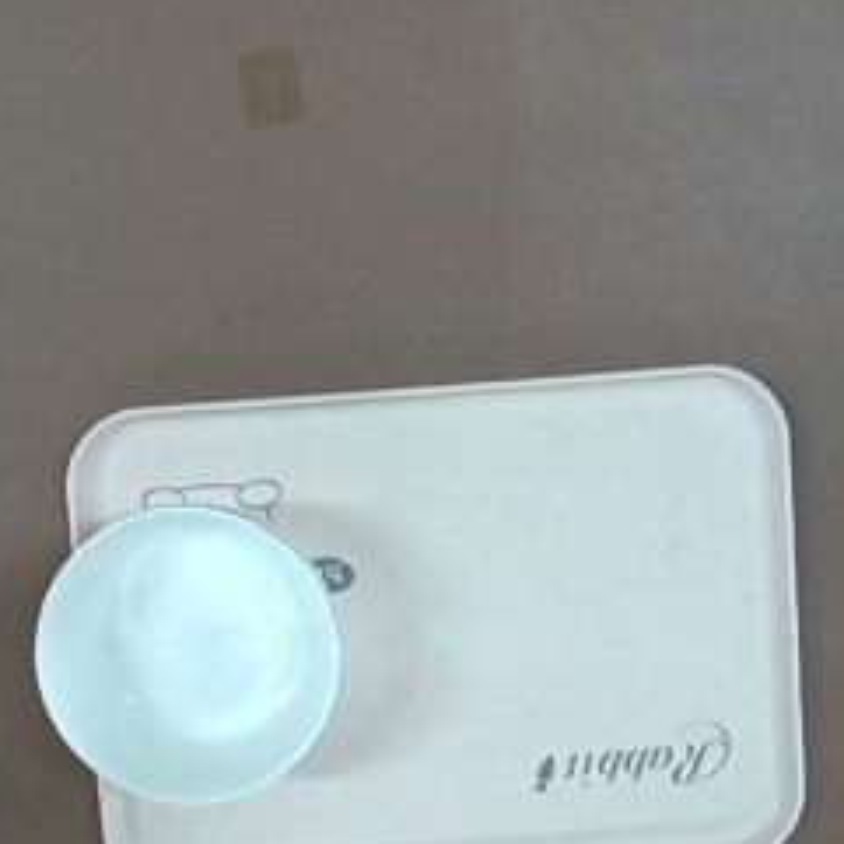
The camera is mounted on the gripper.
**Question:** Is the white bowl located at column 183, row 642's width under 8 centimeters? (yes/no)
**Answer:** No.

